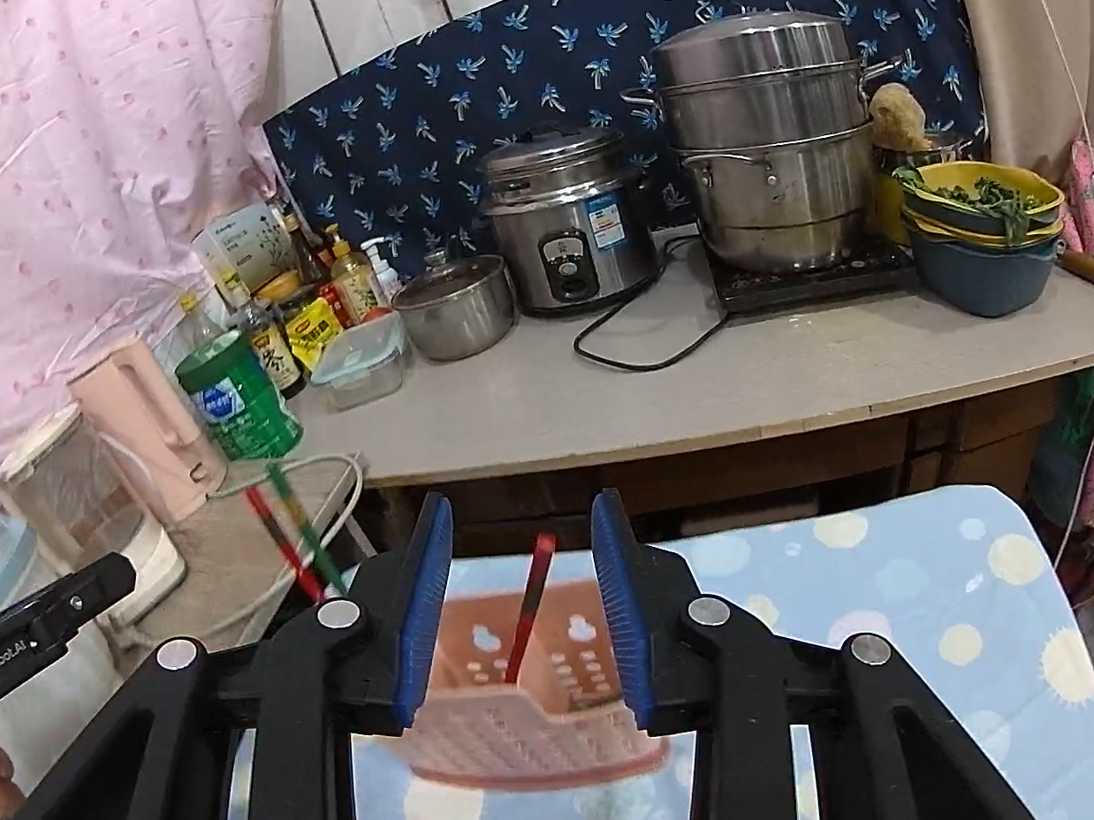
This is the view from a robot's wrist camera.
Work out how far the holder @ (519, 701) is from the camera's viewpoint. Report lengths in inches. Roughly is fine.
about 9 inches

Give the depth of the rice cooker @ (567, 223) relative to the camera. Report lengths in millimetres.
about 757 millimetres

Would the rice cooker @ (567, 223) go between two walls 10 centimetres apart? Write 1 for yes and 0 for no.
0

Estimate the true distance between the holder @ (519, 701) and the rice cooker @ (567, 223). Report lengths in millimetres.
about 648 millimetres

